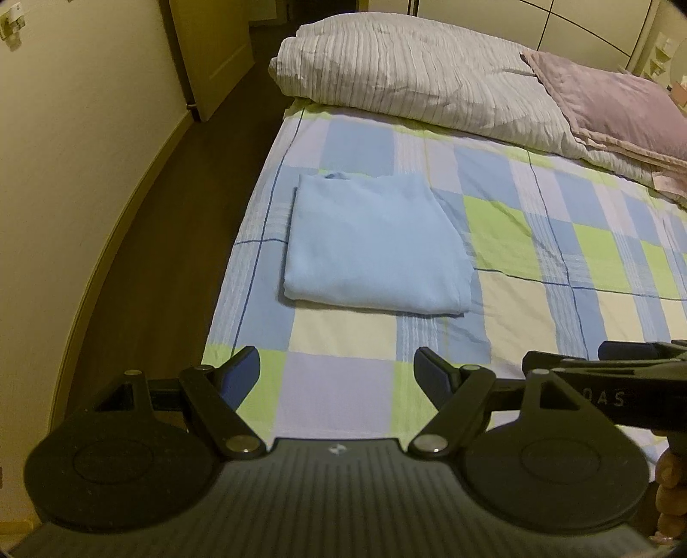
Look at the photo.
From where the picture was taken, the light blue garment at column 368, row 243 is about 49 centimeters away.
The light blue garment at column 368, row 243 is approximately 30 centimeters in width.
